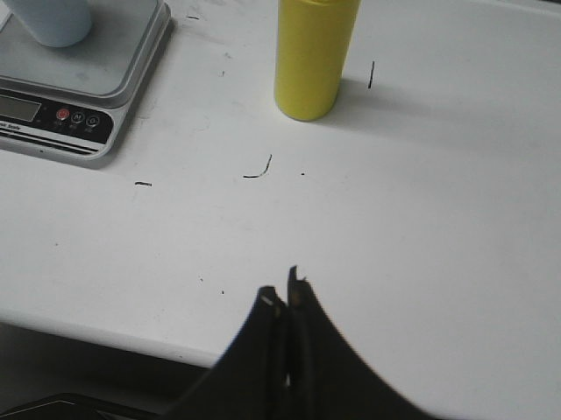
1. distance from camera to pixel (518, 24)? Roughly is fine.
51 centimetres.
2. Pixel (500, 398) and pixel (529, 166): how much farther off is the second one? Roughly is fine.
10 centimetres.
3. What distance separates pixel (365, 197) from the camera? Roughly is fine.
40 centimetres.
